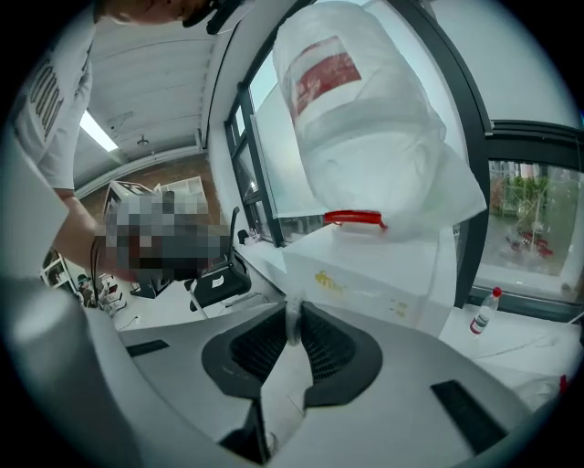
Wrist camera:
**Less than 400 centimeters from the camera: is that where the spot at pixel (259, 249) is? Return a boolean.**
True

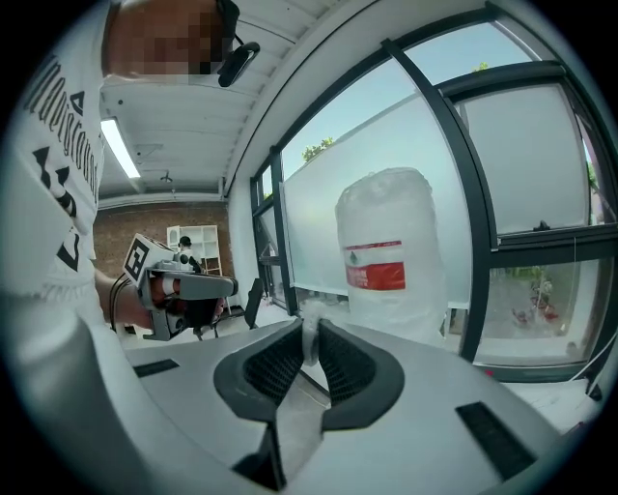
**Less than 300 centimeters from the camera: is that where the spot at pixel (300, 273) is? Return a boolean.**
True

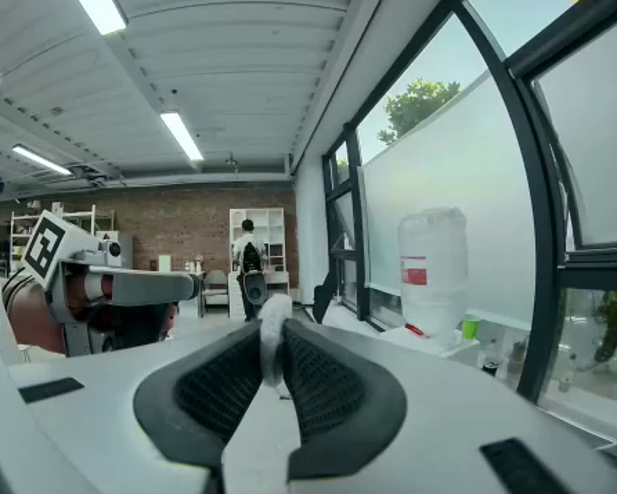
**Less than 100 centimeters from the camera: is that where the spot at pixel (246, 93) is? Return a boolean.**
False

